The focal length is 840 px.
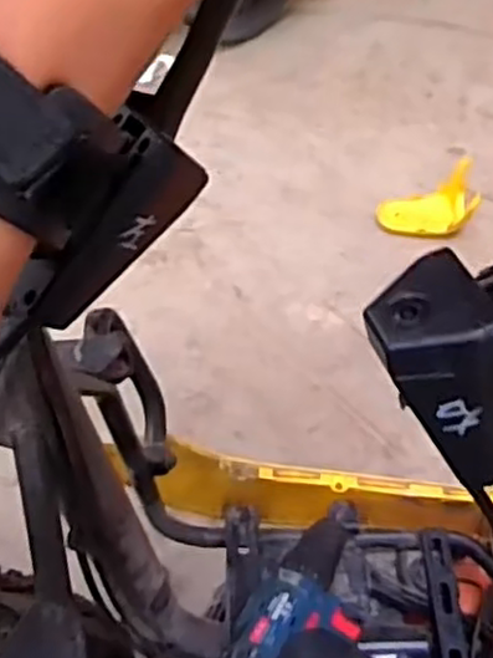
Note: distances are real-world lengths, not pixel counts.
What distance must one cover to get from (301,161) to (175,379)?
0.584m

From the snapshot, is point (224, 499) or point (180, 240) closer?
point (224, 499)

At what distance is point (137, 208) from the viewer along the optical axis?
268 millimetres

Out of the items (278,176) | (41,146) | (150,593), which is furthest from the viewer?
(278,176)

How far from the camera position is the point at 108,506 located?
52.1cm

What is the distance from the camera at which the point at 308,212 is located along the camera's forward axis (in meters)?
1.501

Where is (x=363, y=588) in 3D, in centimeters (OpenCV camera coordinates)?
(10.2, 22.8, 72.4)

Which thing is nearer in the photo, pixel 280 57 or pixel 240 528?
pixel 240 528

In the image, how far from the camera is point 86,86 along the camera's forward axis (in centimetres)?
21.7

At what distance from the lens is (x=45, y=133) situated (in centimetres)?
20.3

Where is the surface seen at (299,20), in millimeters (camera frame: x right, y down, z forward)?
(115, -654, 1833)

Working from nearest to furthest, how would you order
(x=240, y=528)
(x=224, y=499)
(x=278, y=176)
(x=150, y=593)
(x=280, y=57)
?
(x=150, y=593)
(x=240, y=528)
(x=224, y=499)
(x=278, y=176)
(x=280, y=57)

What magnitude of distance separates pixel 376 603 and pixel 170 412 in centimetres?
52.5

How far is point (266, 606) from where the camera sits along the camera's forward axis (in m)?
0.649

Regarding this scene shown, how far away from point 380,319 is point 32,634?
0.333m

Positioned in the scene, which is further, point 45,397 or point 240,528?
point 240,528

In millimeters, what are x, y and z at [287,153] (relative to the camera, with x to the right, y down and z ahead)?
(78, -329, 1607)

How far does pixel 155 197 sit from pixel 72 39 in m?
0.066

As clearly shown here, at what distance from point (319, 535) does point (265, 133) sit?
3.463 ft

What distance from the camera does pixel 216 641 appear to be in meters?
0.679

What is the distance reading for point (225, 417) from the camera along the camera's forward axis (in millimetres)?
1207

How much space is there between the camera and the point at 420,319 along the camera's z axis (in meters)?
0.207

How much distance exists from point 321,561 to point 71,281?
47.5 centimetres
